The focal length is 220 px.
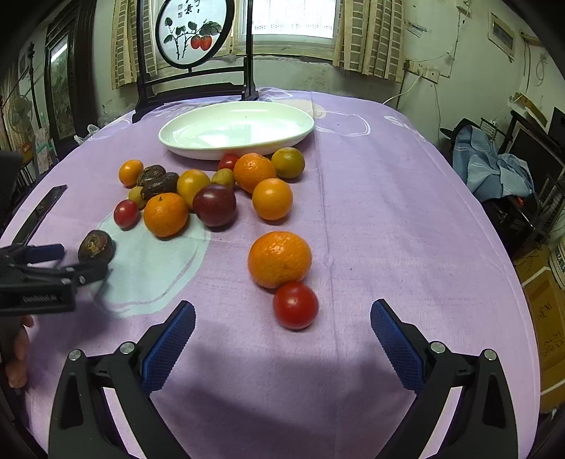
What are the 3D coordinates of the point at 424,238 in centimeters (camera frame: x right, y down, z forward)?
(14.6, -0.3, 19.1)

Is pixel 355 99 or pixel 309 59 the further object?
pixel 309 59

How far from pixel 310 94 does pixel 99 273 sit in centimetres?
64.2

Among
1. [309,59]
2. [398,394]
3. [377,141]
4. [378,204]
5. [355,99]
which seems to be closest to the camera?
[398,394]

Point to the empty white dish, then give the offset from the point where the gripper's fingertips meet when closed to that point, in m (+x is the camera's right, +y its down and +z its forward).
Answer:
(236,132), offset (-0.082, -0.223, 0.206)

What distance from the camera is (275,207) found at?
0.610ft

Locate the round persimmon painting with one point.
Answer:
[195,31]

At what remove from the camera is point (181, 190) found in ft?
0.634

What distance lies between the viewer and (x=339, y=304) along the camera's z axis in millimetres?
148

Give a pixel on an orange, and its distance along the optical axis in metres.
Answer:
[279, 258], 0.133 metres

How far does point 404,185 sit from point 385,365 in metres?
0.227

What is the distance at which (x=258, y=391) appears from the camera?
10.7 cm

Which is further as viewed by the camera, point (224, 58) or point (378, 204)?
point (224, 58)

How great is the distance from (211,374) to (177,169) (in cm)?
25.7

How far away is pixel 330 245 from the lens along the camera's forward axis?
185mm

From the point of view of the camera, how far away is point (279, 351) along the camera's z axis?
12.5cm

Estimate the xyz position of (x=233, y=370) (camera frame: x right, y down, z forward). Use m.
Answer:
(-0.031, 0.081, 0.115)

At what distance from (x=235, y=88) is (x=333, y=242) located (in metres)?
0.519

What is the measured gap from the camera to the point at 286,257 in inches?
5.25

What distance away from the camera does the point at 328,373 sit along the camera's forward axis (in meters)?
0.115
